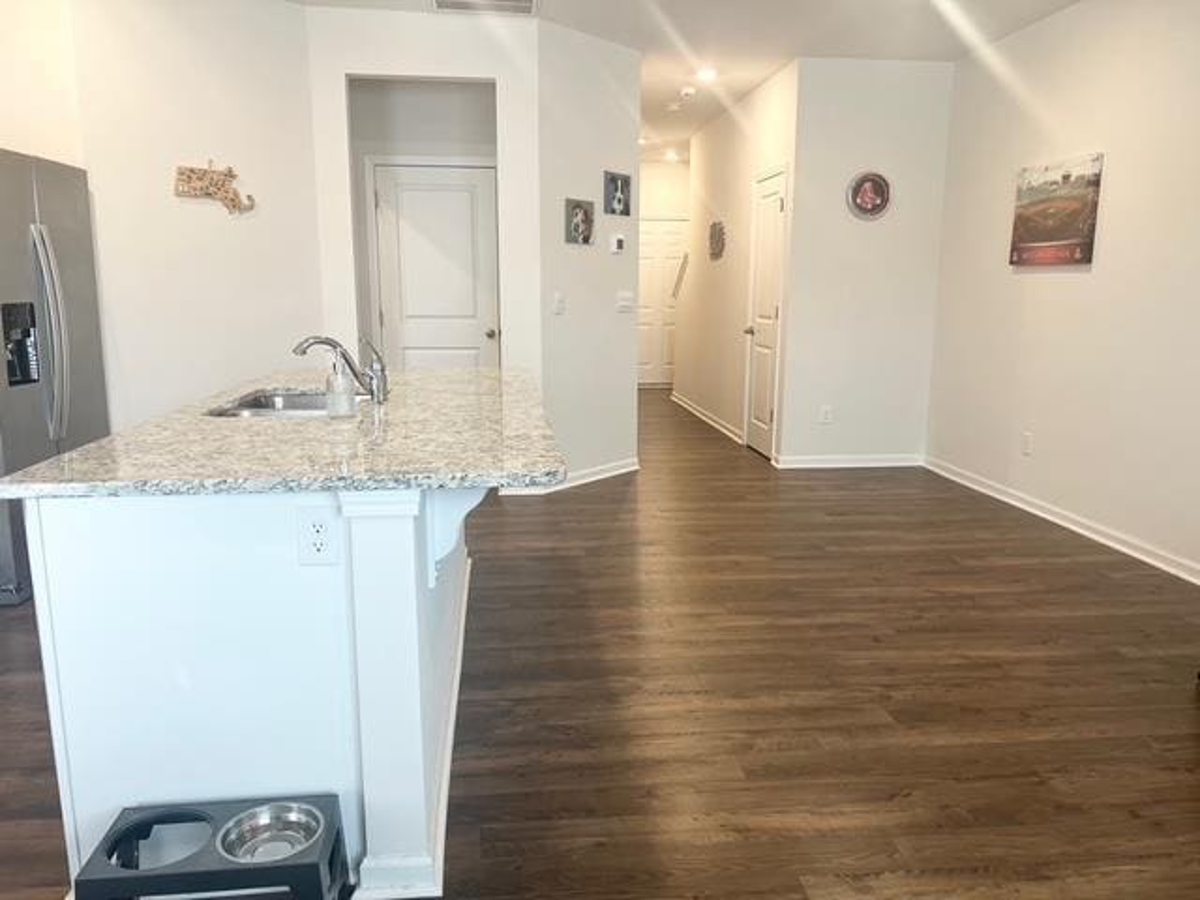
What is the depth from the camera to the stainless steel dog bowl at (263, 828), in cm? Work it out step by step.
Edge pixels: (216, 841), (323, 823)
Physical size across the line of sight ≈ 20.5 cm
Apparent size = √((323 - 216)² + (841 - 823)²) = 109 px
Focal length ≈ 810 px
Depth = focal length · physical size / apparent size = 810 · 20.5 / 109 = 152.3 cm
